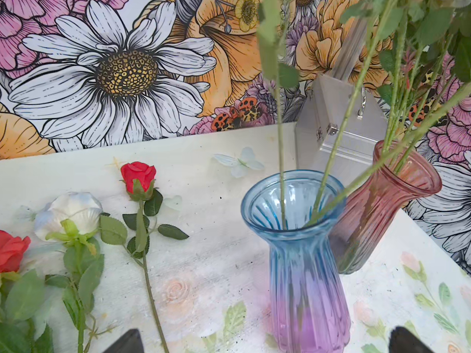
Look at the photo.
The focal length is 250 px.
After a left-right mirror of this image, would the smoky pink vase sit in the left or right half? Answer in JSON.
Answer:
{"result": "left"}
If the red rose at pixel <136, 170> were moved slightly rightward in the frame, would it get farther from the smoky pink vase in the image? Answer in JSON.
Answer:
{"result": "no"}
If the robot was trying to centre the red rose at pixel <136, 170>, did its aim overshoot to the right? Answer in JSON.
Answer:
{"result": "yes"}
